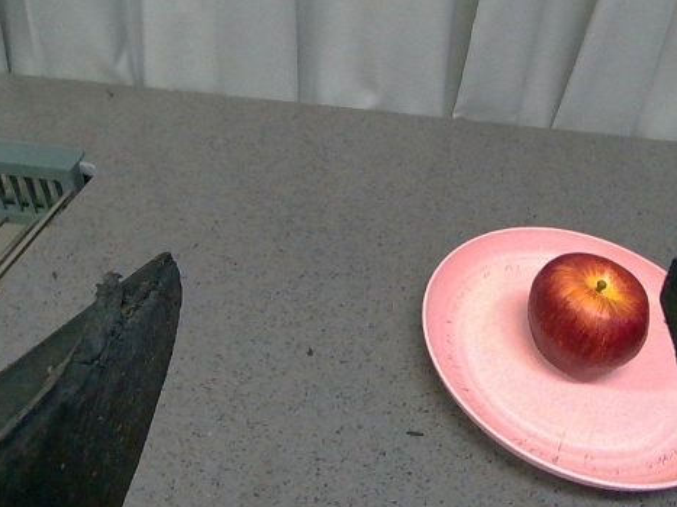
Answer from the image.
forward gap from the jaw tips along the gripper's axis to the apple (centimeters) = 21
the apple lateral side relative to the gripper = right
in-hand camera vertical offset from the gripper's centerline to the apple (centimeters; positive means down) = 20
